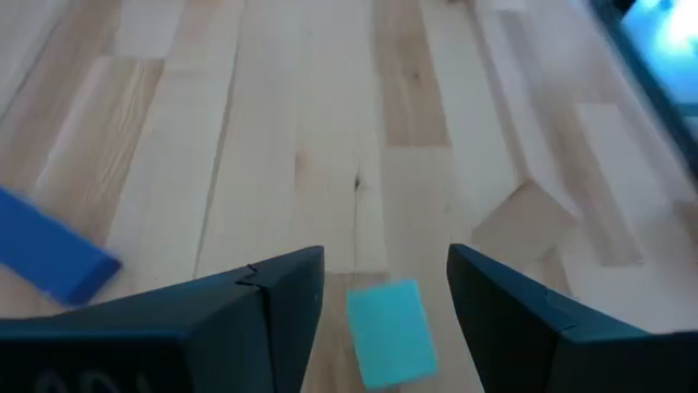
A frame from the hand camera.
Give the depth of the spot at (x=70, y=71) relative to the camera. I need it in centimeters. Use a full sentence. Measured from the camera, the spot at (x=70, y=71) is 21.8 cm away.
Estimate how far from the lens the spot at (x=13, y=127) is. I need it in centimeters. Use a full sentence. The spot at (x=13, y=127) has a depth from the camera of 19.5 cm.
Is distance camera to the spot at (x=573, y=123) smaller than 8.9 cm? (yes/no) No
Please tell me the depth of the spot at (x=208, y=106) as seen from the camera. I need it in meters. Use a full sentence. The spot at (x=208, y=106) sits 0.211 m from the camera.
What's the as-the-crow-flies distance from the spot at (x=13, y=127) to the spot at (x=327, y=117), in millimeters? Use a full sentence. A string stretched from the spot at (x=13, y=127) to the spot at (x=327, y=117) would measure 175 mm.
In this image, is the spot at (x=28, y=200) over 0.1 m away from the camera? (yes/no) Yes
